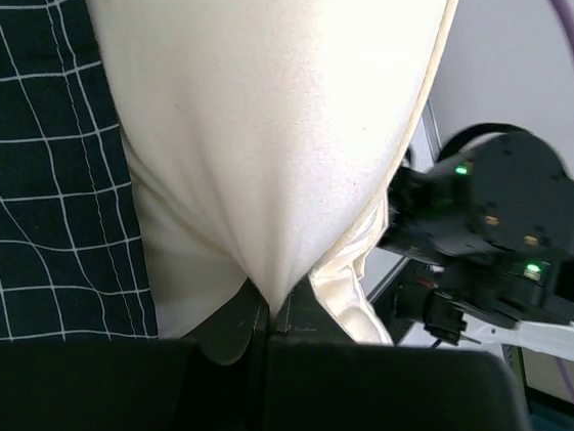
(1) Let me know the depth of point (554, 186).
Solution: Approx. 19.6 cm
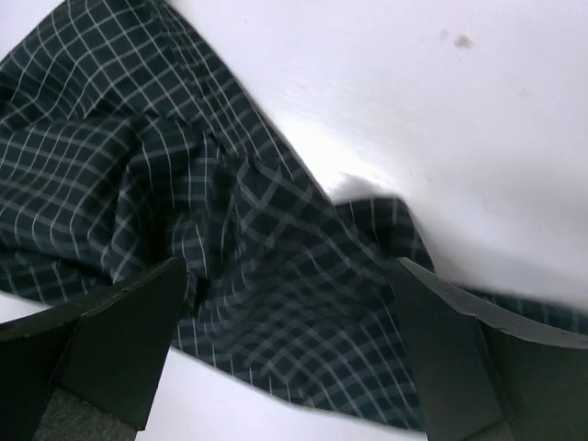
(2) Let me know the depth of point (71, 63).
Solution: Approx. 31.4 cm
